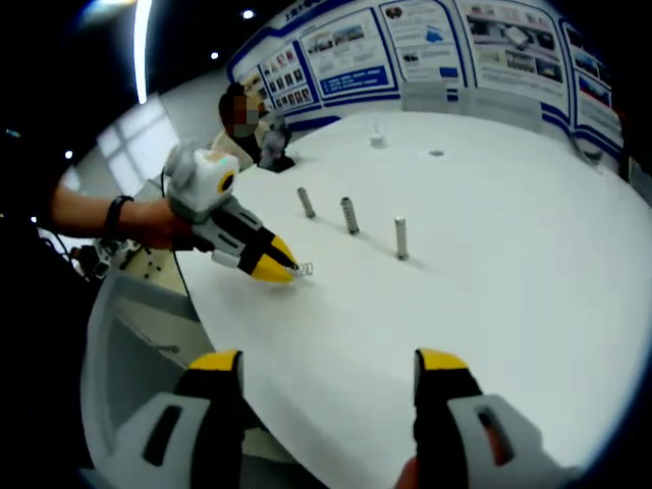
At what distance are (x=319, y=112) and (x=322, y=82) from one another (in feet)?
1.67

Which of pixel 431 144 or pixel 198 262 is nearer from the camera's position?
pixel 198 262

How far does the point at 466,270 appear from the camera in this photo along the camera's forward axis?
214mm

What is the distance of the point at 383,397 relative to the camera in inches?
5.94

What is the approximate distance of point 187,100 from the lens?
9.077 feet

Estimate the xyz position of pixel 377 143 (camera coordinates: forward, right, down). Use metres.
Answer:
(0.521, 0.131, -0.298)

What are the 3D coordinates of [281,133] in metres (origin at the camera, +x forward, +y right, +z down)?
(0.602, -0.153, -0.381)

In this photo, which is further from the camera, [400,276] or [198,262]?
[198,262]

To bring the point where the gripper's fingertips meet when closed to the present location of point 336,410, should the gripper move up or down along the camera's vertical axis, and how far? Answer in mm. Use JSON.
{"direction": "down", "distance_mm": 79}

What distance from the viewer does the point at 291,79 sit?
2.38 m

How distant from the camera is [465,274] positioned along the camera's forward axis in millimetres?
211

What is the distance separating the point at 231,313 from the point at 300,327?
11.2 centimetres

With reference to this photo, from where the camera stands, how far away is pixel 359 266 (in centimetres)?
26.8

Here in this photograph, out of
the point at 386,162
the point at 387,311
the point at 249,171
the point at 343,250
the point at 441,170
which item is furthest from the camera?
the point at 249,171

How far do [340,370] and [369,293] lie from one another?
91mm

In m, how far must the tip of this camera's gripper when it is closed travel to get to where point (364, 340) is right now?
0.08

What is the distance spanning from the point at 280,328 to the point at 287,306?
3.1 cm

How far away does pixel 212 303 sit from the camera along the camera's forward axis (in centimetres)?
29.6

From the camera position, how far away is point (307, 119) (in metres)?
2.87

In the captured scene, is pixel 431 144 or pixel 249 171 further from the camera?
pixel 249 171

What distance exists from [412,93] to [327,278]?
205.2 centimetres

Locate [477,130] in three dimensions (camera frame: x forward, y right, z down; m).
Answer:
(0.532, 0.523, -0.430)

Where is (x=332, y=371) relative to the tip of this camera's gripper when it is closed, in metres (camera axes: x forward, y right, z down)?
(0.057, -0.001, 0.052)

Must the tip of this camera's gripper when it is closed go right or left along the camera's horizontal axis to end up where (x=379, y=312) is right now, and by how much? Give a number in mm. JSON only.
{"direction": "right", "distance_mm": 49}

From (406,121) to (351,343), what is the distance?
88.1cm

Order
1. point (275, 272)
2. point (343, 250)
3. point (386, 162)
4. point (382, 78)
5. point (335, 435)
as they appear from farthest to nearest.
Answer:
point (382, 78) → point (386, 162) → point (343, 250) → point (275, 272) → point (335, 435)

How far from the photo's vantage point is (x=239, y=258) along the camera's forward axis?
0.714 ft
